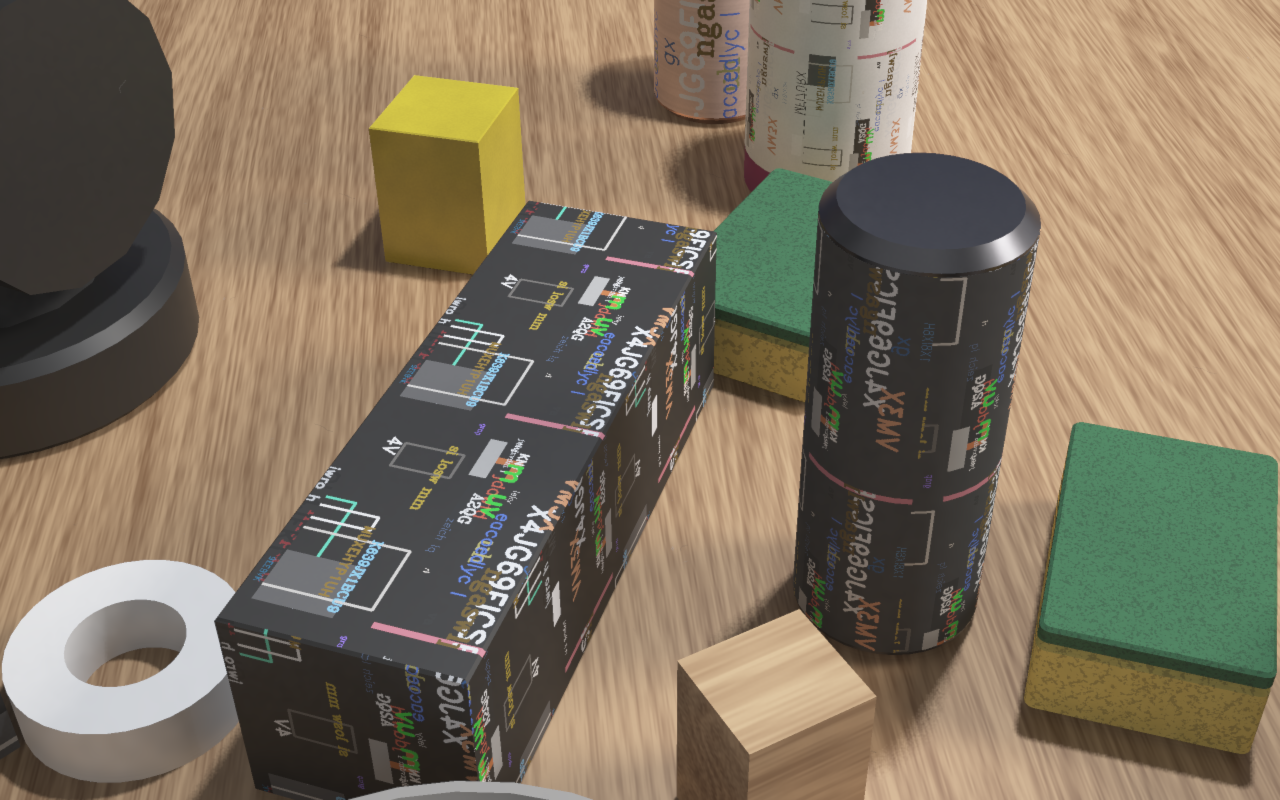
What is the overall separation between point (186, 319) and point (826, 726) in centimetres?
29.2

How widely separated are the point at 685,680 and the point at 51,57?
266mm

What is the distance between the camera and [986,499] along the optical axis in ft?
1.372

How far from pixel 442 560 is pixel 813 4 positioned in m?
0.285

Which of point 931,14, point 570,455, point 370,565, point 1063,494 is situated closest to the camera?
point 370,565

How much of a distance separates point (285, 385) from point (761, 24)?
222mm

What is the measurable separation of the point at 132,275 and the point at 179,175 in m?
0.134

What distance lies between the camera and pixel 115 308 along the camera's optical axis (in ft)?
1.716

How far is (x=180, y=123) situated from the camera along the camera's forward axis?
0.697 metres

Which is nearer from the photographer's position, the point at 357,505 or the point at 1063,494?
the point at 357,505

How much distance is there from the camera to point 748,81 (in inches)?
24.57

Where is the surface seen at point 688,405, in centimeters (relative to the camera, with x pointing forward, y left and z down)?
(51.3, -1.6, 0.2)

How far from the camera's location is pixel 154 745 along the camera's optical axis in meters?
0.409

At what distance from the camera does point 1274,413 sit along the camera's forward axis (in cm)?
53.0

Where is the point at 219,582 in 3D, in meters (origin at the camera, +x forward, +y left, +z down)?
(0.444, 0.117, 0.051)

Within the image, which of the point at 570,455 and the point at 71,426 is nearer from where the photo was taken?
the point at 570,455

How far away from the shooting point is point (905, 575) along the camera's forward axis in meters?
0.422

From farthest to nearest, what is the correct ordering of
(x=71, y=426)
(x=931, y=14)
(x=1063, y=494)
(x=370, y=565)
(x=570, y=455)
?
(x=931, y=14) > (x=71, y=426) > (x=1063, y=494) > (x=570, y=455) > (x=370, y=565)

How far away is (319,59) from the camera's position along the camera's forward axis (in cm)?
74.5

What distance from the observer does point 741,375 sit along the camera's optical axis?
54.1 cm

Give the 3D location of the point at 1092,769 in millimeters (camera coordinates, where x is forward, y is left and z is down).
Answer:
(414, -118, 96)

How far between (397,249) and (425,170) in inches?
1.54
